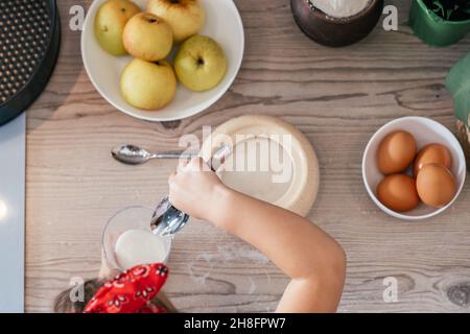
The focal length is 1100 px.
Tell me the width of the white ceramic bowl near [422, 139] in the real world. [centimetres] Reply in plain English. The physical width of the white ceramic bowl near [422, 139] comes out to 12.1 cm.
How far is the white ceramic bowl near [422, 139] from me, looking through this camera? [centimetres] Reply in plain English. Looking through the camera, the white ceramic bowl near [422, 139] is about 129.0 cm away.
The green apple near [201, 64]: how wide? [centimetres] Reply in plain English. The real width of the green apple near [201, 64] is roughly 6.4 cm.
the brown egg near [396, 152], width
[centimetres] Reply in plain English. Side to side, the width of the brown egg near [396, 152] is about 4.2 cm.
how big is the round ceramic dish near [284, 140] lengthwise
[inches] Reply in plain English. The actual length of the round ceramic dish near [284, 140] is close to 5.3 in.
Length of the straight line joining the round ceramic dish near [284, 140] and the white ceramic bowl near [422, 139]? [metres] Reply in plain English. The vector from the round ceramic dish near [284, 140] to the white ceramic bowl near [422, 139] has a length of 0.161 m.
